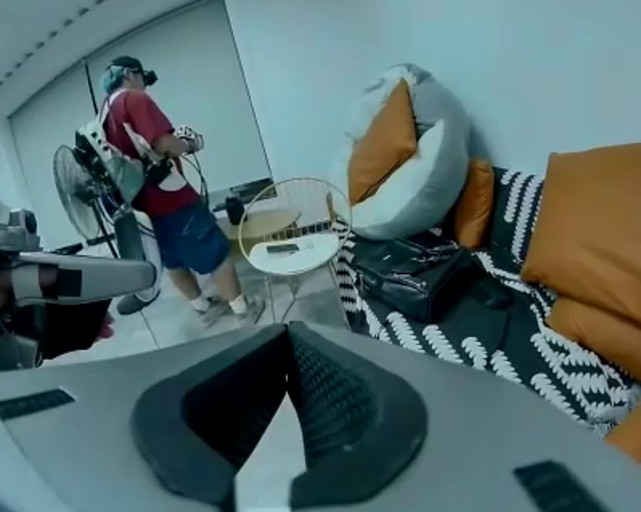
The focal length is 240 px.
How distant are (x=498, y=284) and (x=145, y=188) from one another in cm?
140.7

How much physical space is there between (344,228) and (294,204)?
95.6 centimetres

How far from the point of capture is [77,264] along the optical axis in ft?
0.372

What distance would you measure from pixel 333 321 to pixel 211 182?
179.5 cm

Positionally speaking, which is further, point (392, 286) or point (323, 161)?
point (323, 161)

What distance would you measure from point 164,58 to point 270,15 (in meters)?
1.153

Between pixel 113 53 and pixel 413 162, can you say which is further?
pixel 113 53

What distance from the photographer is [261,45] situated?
1527mm

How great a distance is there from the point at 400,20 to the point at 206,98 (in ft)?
5.902

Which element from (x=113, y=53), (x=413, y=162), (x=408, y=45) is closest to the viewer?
(x=413, y=162)

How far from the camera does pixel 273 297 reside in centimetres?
157.4

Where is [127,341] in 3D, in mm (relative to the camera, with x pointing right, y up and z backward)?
(-1297, -656, -1388)

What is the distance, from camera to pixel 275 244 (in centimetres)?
115.4

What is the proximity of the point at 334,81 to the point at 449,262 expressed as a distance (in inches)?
71.41

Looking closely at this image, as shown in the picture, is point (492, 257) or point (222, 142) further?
point (222, 142)

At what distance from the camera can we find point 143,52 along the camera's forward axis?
1491 millimetres

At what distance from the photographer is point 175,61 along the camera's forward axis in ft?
5.262

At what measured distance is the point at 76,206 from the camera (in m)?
1.371

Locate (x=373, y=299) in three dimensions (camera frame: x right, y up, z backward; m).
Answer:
(0.181, -0.150, -0.850)

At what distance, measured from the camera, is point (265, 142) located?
190.9cm

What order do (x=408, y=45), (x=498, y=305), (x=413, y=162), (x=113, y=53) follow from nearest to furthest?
1. (x=498, y=305)
2. (x=413, y=162)
3. (x=408, y=45)
4. (x=113, y=53)

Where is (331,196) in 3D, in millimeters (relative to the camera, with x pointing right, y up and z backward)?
(72, 356, -1444)

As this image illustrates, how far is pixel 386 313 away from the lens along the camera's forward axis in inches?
30.43
